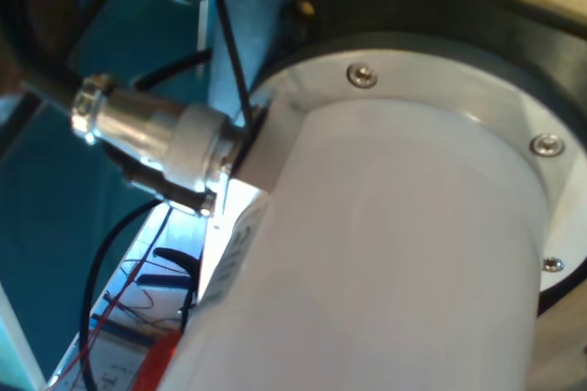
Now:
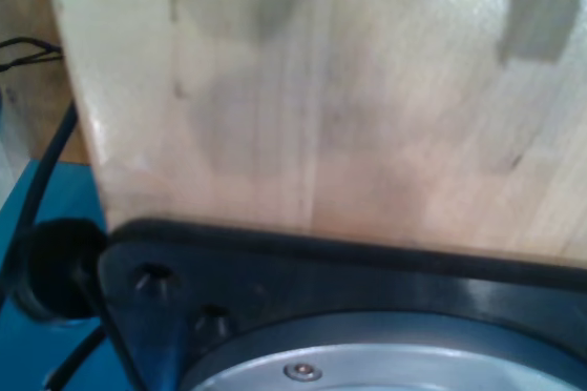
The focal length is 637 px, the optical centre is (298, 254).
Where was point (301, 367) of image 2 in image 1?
[362, 69]
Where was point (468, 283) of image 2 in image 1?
[520, 17]
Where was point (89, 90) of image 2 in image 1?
out of view
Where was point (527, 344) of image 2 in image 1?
[551, 83]
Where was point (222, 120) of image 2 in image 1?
out of view
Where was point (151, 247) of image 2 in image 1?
out of view
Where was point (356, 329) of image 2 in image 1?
[419, 34]
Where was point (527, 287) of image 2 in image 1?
[566, 32]
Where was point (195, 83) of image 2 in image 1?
out of view
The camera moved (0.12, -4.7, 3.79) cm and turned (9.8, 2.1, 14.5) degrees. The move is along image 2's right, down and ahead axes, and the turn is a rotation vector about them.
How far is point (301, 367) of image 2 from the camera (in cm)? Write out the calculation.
Same point in image 1: (362, 69)
Lens distortion: small
With the camera's turn undone = (362, 69) rotated by (-9.8, -2.1, -14.5) degrees = (304, 175)
Parallax in y = 175 - 367 = -192 px
Pixels from centre = 175 - 254 = -79 px
Depth = (focal length × move down - pixels from centre × move ahead) / parallax = (637 × (-4.7) - (-79) × 3.79) / (-192) = (-2993.9 - (-299.41)) / (-192) = -2694.49 / (-192) = 14.0 cm
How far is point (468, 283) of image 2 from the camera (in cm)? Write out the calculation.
Same point in image 1: (520, 17)
Lens distortion: small
With the camera's turn undone = (520, 17) rotated by (-9.8, -2.1, -14.5) degrees = (435, 94)
Parallax in y = 94 - 283 = -189 px
Pixels from centre = 94 - 254 = -160 px
Depth = (focal length × move down - pixels from centre × move ahead) / parallax = (637 × (-4.7) - (-160) × 3.79) / (-189) = (-2993.9 - (-606.4)) / (-189) = -2387.5 / (-189) = 12.6 cm
